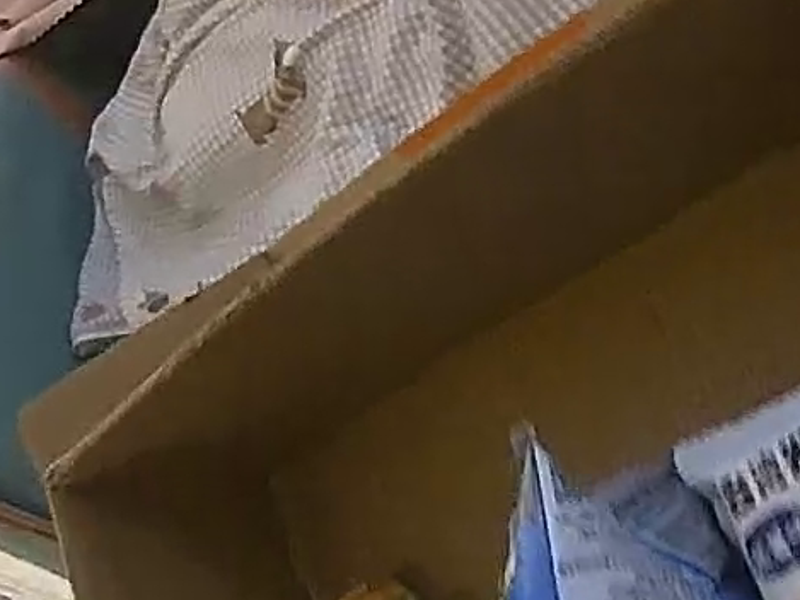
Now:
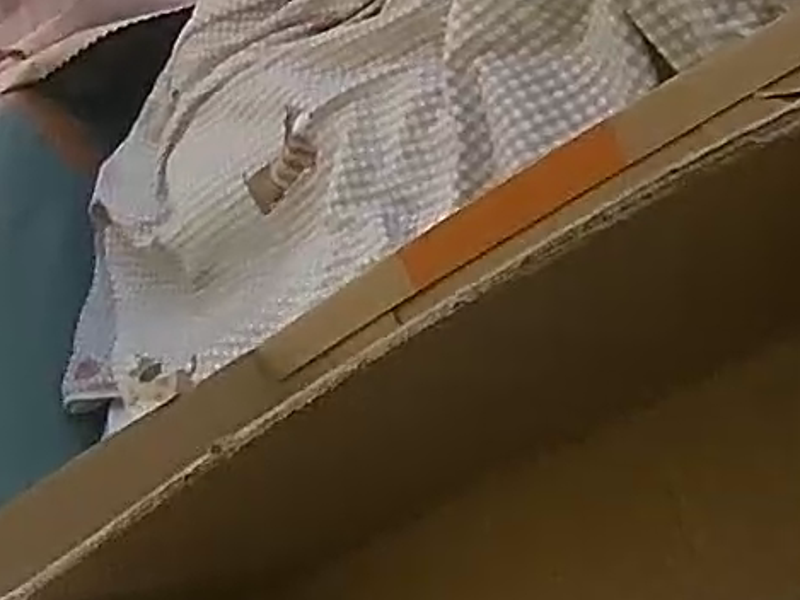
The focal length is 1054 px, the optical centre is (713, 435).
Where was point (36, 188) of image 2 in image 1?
[32, 148]
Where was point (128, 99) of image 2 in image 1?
[116, 56]
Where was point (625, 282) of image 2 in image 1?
[604, 108]
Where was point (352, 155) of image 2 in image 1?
[340, 81]
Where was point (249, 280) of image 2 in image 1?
[249, 209]
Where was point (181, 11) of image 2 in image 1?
out of view
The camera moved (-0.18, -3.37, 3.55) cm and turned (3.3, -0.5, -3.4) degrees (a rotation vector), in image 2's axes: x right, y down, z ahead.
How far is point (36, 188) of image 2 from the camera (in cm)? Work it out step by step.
Same point in image 1: (32, 148)
Lens distortion: too large to triangulate
Depth ≈ 71.6 cm
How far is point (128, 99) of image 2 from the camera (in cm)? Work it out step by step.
Same point in image 1: (116, 56)
Lens distortion: too large to triangulate
Depth ≈ 81.3 cm
